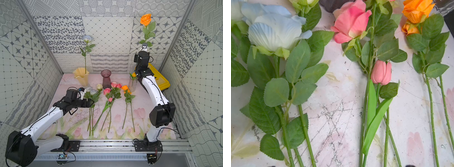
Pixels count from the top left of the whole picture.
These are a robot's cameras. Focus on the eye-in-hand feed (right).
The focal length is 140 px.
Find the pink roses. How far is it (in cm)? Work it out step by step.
Pixel: (351, 20)
Edges: (338, 15), (365, 29)
Span in pixels = √((365 - 338)² + (29 - 15)²) = 30 px
Physical span ≈ 5.5 cm
Depth = focal length · physical span / span in pixels = 140 · 5.5 / 30 = 25.7 cm
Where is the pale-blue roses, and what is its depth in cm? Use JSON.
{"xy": [275, 30], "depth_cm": 15.8}
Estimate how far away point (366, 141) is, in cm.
24.2
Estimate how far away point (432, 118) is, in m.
0.345
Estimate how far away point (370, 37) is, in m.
0.305
